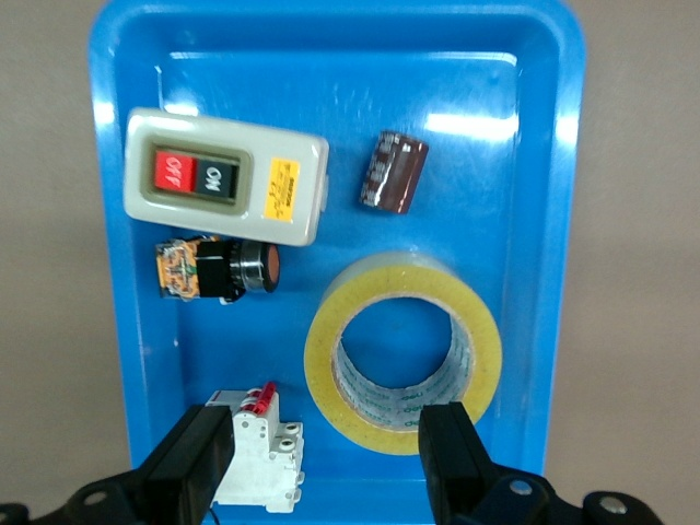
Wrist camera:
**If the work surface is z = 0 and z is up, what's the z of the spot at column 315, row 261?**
Its height is 0.0 cm.

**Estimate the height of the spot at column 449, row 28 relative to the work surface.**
It's 1.6 cm up.

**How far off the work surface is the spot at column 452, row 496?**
Its height is 17.2 cm.

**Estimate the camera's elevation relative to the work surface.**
The camera is at 26.7 cm.

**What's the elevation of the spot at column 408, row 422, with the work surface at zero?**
It's 3.8 cm up.

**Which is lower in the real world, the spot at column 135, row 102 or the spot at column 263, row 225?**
The spot at column 135, row 102 is lower.

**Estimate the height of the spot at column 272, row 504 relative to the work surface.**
Its height is 3.7 cm.

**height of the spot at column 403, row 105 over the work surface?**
Its height is 0.0 cm.

